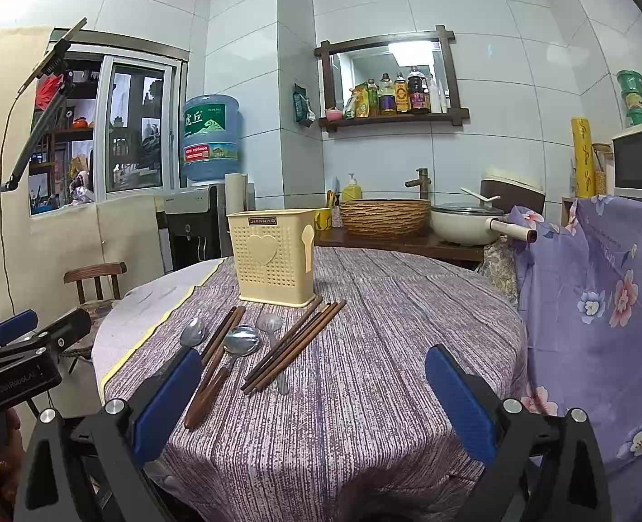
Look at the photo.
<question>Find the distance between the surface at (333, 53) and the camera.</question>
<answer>The depth is 1.247 meters.</answer>
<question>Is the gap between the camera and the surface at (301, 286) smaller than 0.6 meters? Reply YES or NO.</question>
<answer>YES.</answer>
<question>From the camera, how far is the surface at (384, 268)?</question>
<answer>0.649 meters, roughly.</answer>
